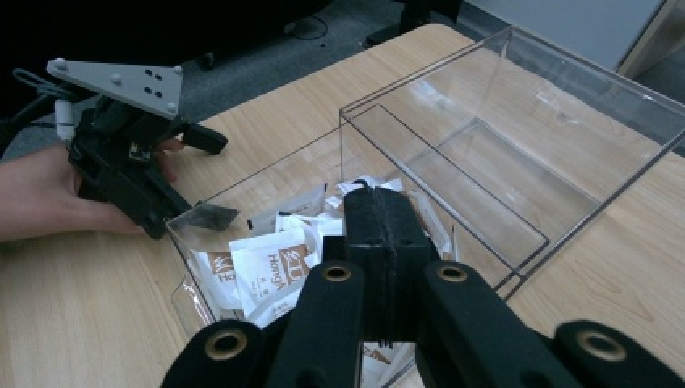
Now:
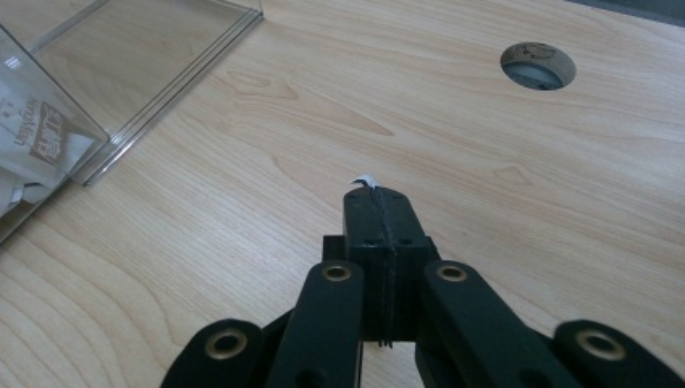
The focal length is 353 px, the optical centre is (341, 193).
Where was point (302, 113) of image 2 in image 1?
[663, 344]
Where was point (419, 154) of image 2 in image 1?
out of view
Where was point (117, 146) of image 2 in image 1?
hidden
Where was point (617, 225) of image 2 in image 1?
out of view
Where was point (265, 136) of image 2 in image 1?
hidden
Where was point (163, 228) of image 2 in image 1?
out of view
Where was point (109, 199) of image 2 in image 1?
hidden
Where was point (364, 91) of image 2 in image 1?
out of view
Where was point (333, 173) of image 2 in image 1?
out of view
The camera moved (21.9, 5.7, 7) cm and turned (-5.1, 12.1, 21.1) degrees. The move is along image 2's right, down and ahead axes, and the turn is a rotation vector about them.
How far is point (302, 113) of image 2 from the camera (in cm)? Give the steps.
Match in image 1: (663, 344)
Lens distortion: small
With the camera's turn undone = (663, 344) rotated by (5.1, -12.1, -21.1) degrees = (564, 198)
Parallax in x = 564 - 302 = 262 px
Pixels from centre = 564 - 341 = 223 px
Depth = (focal length * move right - pixels from centre * move ahead) / parallax = (353 * 21.9 - 223 * 7) / 262 = (7730.7 - 1561) / 262 = 6169.7 / 262 = 23.5 cm
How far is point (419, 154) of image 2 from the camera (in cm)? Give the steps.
Match in image 1: out of view, so can't triangulate
Estimated depth ~ 21.0 cm
